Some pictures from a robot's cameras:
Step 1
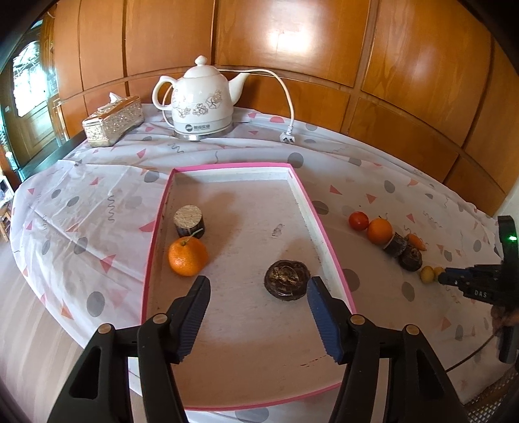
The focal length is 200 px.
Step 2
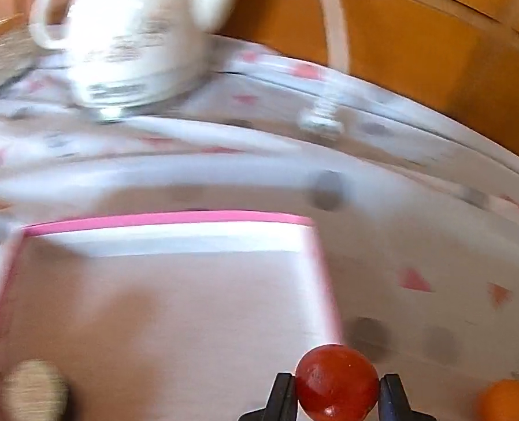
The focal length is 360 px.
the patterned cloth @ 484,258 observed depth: 25cm
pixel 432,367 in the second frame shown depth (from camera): 18cm
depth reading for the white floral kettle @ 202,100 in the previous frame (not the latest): 35cm
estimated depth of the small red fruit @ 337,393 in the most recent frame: 10cm
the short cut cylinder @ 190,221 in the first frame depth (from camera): 21cm
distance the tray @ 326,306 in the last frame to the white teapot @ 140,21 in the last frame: 28cm
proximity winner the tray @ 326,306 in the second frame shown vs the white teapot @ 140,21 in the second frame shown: the tray
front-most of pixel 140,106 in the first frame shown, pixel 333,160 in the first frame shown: pixel 333,160 in the first frame shown
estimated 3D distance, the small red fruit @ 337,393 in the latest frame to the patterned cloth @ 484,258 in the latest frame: 23cm
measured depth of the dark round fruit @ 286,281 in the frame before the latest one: 18cm
